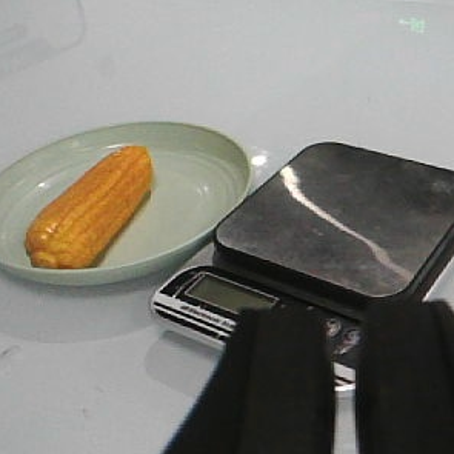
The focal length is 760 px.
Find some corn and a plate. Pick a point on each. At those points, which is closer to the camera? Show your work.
Corn: pixel (73, 231), depth ≈ 48.4 cm
Plate: pixel (202, 171), depth ≈ 59.6 cm
Compare the depths: 48.4 < 59.6
Closer: corn
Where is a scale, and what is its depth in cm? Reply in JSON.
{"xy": [353, 228], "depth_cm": 46.9}
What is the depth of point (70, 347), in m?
0.450
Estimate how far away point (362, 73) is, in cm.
76.6
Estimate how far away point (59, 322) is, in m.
0.470
